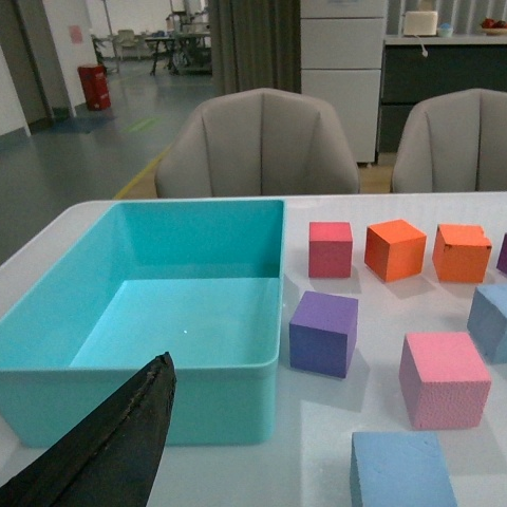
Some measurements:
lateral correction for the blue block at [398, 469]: Right 2.3 inches.
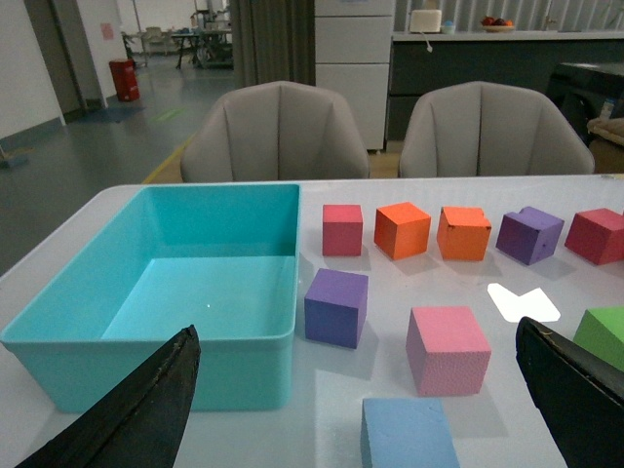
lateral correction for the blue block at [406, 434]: Right 2.3 inches.
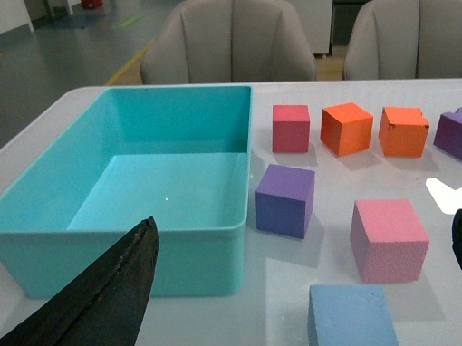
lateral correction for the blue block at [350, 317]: Right 2.3 inches.
